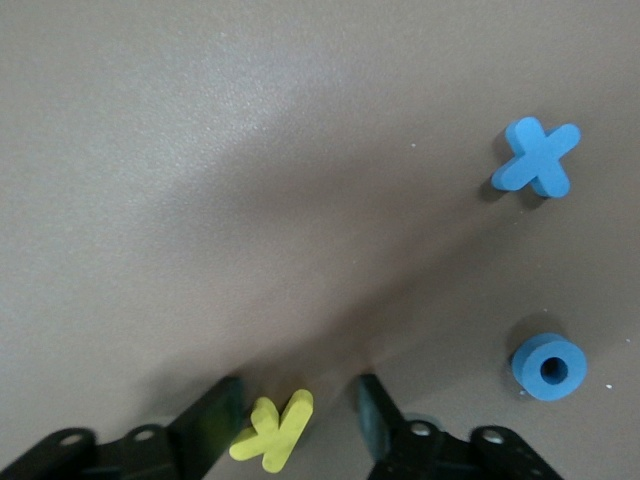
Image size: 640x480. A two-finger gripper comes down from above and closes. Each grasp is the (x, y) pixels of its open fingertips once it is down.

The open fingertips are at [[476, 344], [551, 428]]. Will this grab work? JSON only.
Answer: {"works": false, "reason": "slips"}

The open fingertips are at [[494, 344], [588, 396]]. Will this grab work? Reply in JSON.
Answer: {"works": true}

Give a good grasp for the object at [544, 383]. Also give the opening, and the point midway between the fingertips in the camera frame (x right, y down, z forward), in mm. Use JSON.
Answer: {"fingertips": [[503, 406], [589, 319]], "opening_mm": 48, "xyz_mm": [89, 48, 153]}

